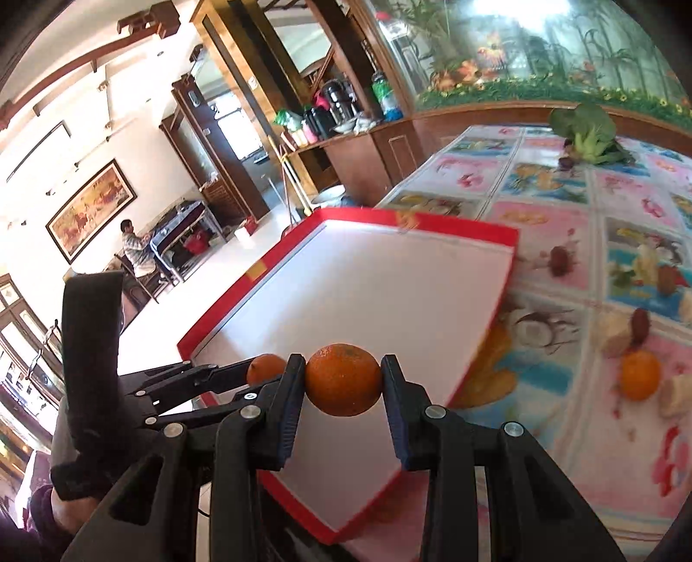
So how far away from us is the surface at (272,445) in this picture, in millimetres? Maybe 66 mm.
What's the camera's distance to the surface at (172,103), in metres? Around 2.703 m.
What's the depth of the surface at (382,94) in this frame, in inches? Its depth is about 43.5 in.
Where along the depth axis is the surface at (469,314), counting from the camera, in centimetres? 17.3 cm.
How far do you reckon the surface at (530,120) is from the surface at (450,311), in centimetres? approx 119.4 cm
